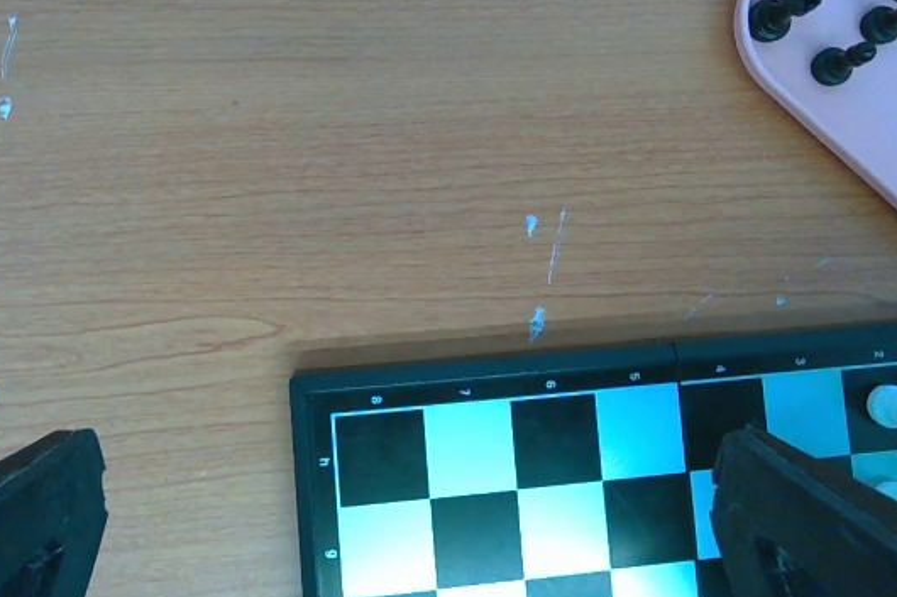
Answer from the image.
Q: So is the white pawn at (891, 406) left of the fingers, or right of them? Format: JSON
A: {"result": "right"}
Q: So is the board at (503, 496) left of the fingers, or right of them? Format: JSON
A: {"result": "right"}
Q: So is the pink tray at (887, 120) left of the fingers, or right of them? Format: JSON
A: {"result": "right"}
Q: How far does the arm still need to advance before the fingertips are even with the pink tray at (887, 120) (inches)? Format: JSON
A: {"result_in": 7.6}
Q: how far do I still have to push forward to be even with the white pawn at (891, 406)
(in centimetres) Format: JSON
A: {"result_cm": 12.3}
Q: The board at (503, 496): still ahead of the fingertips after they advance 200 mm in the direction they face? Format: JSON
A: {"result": false}
